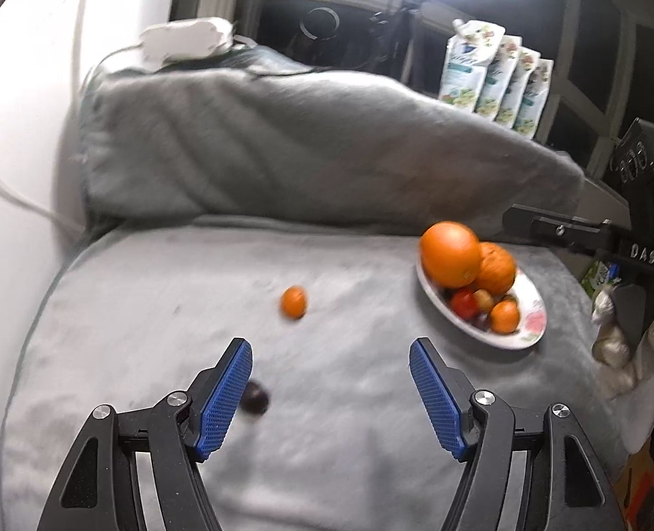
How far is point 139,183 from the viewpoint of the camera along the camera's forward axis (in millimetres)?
273

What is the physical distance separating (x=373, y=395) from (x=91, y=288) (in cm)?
30.2

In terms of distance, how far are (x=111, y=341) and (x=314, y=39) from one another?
1184 millimetres

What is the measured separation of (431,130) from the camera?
290 millimetres

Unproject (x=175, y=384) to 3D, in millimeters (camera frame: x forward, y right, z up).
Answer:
(179, -117, -91)

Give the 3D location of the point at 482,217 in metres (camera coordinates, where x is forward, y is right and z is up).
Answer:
(0.398, 0.249, 0.078)

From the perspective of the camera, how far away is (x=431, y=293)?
0.259 m

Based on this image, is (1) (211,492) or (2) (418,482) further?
(2) (418,482)

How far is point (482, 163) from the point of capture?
13.02 inches

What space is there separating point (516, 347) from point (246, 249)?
1.006 ft

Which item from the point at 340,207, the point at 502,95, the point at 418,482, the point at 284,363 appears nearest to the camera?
the point at 418,482

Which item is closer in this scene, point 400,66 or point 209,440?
point 209,440

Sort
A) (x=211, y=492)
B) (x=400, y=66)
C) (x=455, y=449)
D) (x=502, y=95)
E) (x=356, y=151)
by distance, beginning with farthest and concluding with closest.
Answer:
(x=400, y=66) > (x=502, y=95) > (x=356, y=151) > (x=211, y=492) > (x=455, y=449)

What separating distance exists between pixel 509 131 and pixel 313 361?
0.411m

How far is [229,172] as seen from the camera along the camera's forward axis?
0.980ft

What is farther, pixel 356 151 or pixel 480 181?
pixel 480 181

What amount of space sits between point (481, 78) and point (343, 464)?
2.050 ft

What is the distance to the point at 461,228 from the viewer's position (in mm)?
269

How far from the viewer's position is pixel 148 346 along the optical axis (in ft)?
0.647

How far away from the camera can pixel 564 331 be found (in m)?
0.282

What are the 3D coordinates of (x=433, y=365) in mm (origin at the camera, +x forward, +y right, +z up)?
(93, 39, -37)

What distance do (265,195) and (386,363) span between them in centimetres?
23.1

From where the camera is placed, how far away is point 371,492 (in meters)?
0.139
